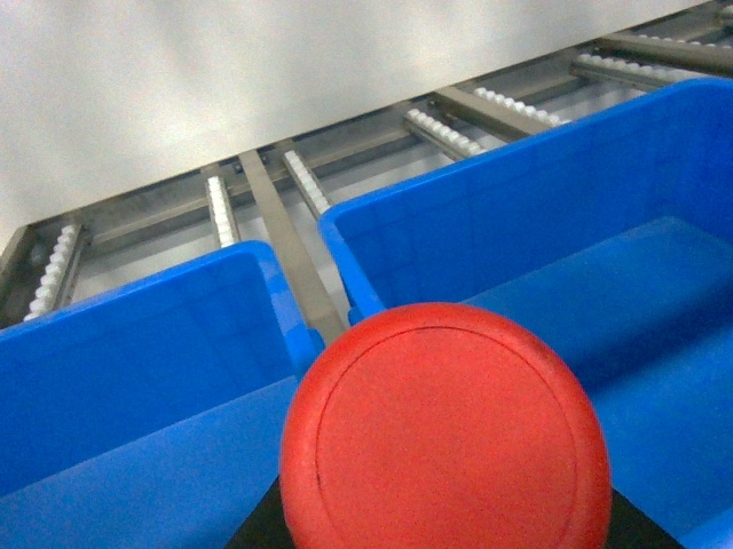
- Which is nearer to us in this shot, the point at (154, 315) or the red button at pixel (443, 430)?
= red button at pixel (443, 430)
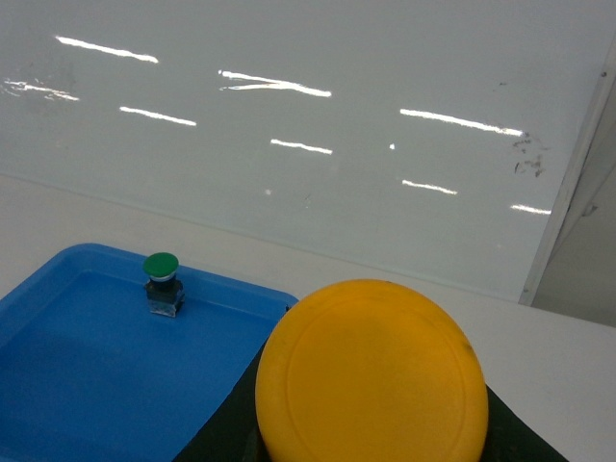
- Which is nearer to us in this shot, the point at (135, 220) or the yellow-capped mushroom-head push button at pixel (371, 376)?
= yellow-capped mushroom-head push button at pixel (371, 376)
